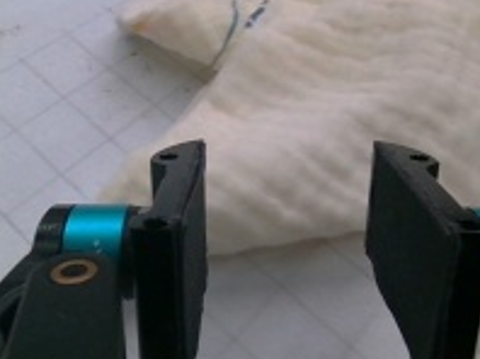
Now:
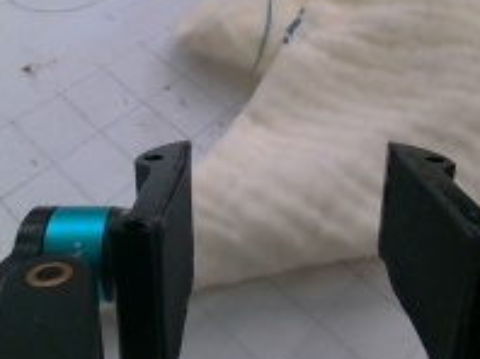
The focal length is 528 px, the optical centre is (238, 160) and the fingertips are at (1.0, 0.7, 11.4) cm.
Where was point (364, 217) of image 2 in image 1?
[327, 202]
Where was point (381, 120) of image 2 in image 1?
[347, 101]
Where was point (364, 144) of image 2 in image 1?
[329, 125]
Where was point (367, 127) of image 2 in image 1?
[332, 109]
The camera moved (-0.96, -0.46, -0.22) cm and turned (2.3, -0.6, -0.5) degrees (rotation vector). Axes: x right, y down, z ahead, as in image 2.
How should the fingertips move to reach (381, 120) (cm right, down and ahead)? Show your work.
Match in image 1: (347, 101)
Lens distortion: small
With the camera's turn undone = (347, 101) rotated by (-2.3, 0.6, 0.5) degrees = (353, 123)
Shift in x = 353 - 381 = -28 px
Pixels from centre = 353 - 238 = 115 px
Depth = (focal length * move right - pixels from centre * move ahead) / shift = (528 * (-0.96) - 115 * (-0.22)) / (-28) = (-506.88 - (-25.3)) / (-28) = -481.58 / (-28) = 17.2 cm
Right of the camera = (x - centre x) * depth / focal length = (381 - 238) * 17.2 / 528 = 4.7 cm
Down from the camera = (y - centre y) * depth / focal length = (120 - 160) * 17.2 / 528 = -1.3 cm
From the fingertips = (right, down, depth) - fingertips = (4.7, -1.3, 17.2) - (1.0, 0.7, 11.4) = (3.7, -2.0, 5.8) cm
Between the fingers? no
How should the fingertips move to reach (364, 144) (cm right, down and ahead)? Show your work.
Match in image 1: (329, 125)
Lens distortion: small
With the camera's turn undone = (329, 125) rotated by (-2.3, 0.6, 0.5) degrees = (335, 147)
Shift in x = 335 - 364 = -29 px
Pixels from centre = 335 - 238 = 97 px
Depth = (focal length * move right - pixels from centre * move ahead) / shift = (528 * (-0.96) - 97 * (-0.22)) / (-29) = (-506.88 - (-21.34)) / (-29) = -485.54 / (-29) = 16.7 cm
Right of the camera = (x - centre x) * depth / focal length = (364 - 238) * 16.7 / 528 = 4.0 cm
Down from the camera = (y - centre y) * depth / focal length = (144 - 160) * 16.7 / 528 = -0.5 cm
From the fingertips = (right, down, depth) - fingertips = (4.0, -0.5, 16.7) - (1.0, 0.7, 11.4) = (3.0, -1.2, 5.3) cm
Between the fingers? no
